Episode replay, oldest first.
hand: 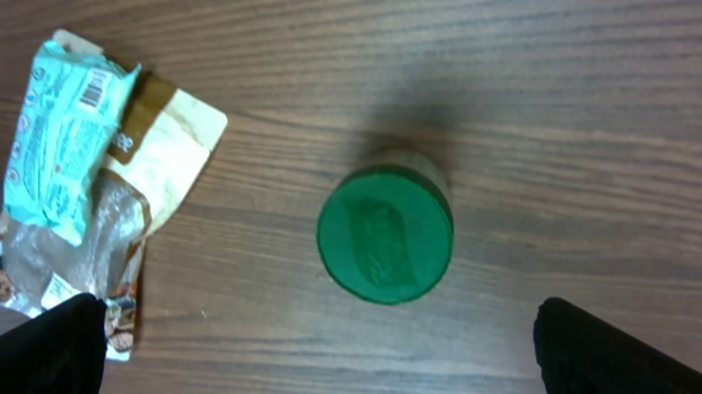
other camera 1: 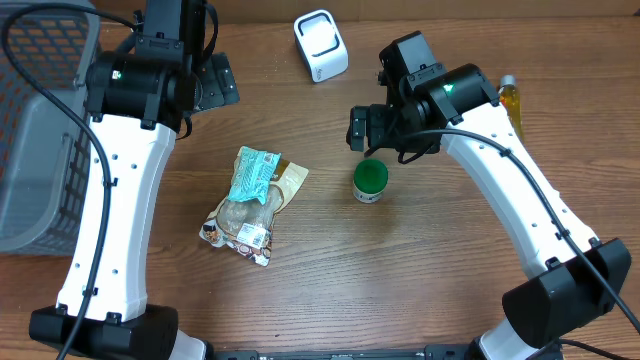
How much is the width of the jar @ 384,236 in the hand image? Approximately 2.5 inches
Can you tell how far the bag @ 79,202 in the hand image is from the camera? Approximately 11.1 inches
